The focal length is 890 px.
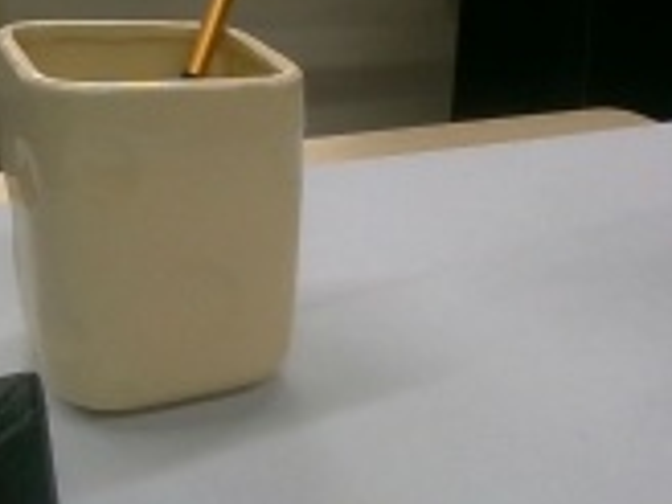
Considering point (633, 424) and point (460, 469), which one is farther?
point (633, 424)

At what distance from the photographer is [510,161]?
565 mm

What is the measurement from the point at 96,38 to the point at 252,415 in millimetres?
139

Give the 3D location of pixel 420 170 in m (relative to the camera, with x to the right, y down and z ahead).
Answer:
(0.051, -0.048, 0.537)

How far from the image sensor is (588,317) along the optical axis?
15.04 inches

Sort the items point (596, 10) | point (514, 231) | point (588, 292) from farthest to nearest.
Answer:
1. point (596, 10)
2. point (514, 231)
3. point (588, 292)

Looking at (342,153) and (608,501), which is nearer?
(608,501)

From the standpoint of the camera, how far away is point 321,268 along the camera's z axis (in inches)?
16.09

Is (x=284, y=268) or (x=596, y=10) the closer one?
(x=284, y=268)

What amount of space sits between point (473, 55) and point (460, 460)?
1.319 metres

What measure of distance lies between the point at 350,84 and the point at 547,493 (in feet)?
5.514

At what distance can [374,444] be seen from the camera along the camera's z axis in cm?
29.0

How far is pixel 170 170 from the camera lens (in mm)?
260

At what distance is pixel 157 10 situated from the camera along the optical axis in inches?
63.71

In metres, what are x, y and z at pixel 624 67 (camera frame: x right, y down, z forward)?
(0.488, -0.309, 1.505)

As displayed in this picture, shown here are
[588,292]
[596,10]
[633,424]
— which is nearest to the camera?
[633,424]

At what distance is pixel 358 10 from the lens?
72.43 inches

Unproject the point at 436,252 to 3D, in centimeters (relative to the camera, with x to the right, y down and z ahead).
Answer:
(4.9, 0.1, 43.3)

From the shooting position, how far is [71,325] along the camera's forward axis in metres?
0.274

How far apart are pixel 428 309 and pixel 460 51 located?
1204 millimetres

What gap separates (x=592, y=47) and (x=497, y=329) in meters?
1.308

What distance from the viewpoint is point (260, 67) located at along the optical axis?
0.298 m
